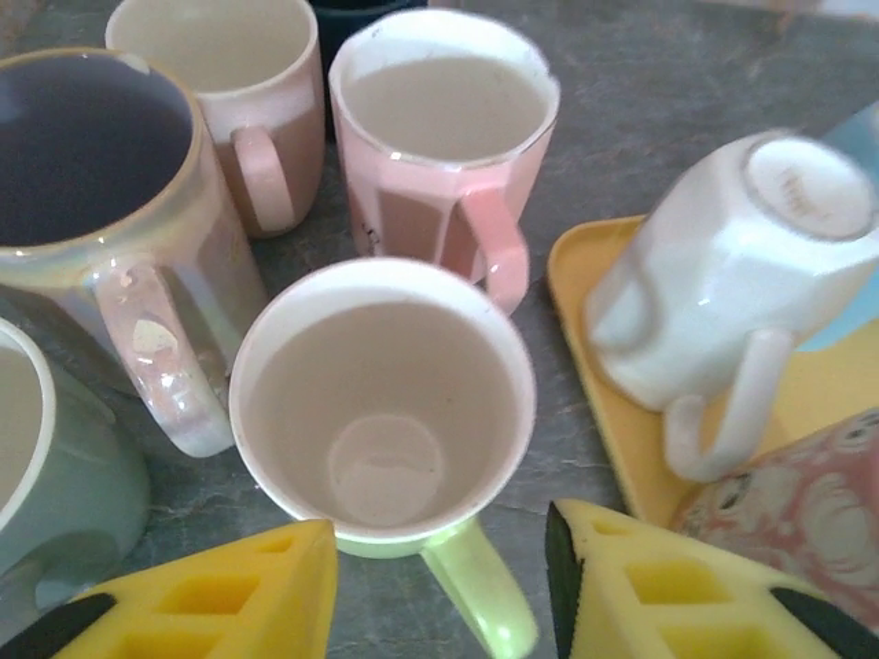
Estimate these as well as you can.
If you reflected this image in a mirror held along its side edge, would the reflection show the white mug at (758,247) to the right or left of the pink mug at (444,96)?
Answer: Left
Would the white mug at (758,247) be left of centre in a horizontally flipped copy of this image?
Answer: Yes
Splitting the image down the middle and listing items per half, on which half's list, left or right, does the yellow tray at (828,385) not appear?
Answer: Left
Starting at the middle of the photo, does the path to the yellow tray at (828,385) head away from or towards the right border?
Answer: Towards
